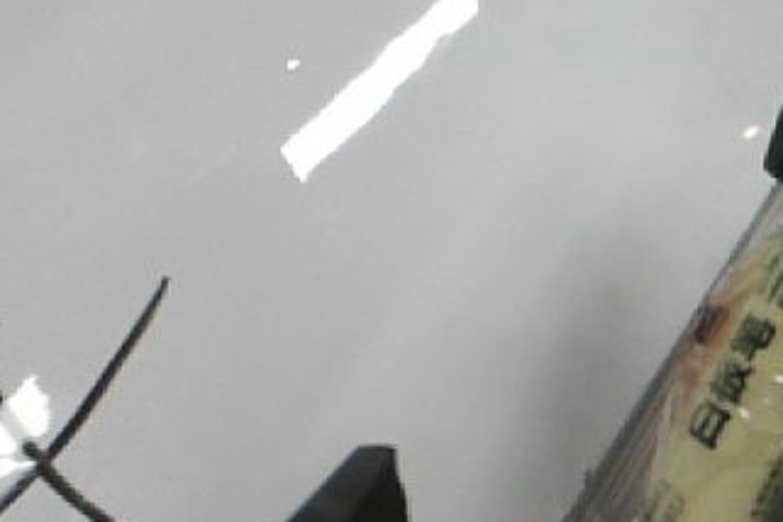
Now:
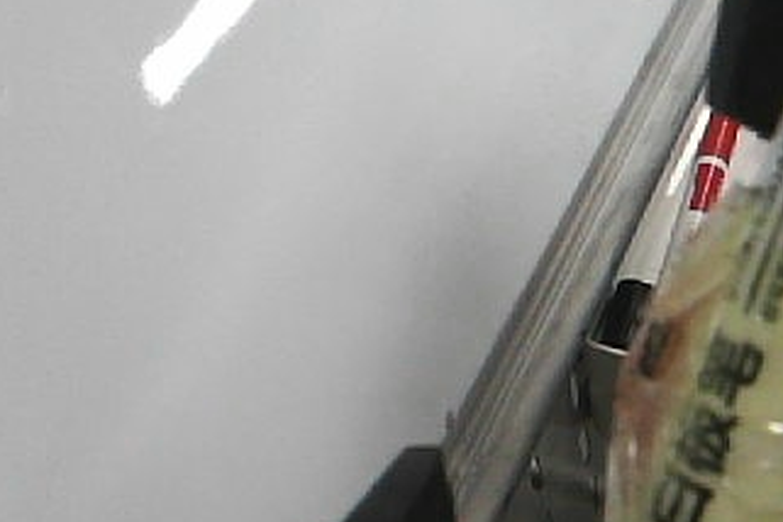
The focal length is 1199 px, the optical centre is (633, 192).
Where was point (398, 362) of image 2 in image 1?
[552, 420]
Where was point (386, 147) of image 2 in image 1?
[556, 242]
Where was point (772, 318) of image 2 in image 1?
moved
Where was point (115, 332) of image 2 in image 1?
[344, 368]
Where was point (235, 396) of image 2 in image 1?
[426, 431]
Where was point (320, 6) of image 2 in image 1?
[515, 124]
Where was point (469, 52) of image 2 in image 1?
[626, 170]
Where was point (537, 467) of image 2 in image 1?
out of view
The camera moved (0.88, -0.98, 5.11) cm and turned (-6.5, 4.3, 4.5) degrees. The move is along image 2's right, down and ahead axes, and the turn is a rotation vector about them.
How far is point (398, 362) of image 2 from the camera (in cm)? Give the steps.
Same point in image 1: (552, 420)
Lens distortion: small
Corrected for the turn = (552, 420) rotated by (6.5, -4.3, -4.5) degrees = (476, 292)
Parallax in x = 476 - 398 = 78 px
Pixels from centre = 476 - 633 = -157 px
Depth = (focal length · move right - pixels from centre · move ahead) / parallax = (1199 · 0.88 - (-157) · 5.11) / 78 = (1055.12 - (-802.27)) / 78 = 1857.39 / 78 = 23.8 cm
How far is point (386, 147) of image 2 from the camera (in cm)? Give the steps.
Same point in image 1: (556, 242)
Lens distortion: small
Corrected for the turn = (556, 242) rotated by (6.5, -4.3, -4.5) degrees = (464, 115)
Parallax in x = 464 - 386 = 78 px
Pixels from centre = 464 - 633 = -169 px
Depth = (focal length · move right - pixels from centre · move ahead) / parallax = (1199 · 0.88 - (-169) · 5.11) / 78 = (1055.12 - (-863.59)) / 78 = 1918.71 / 78 = 24.6 cm
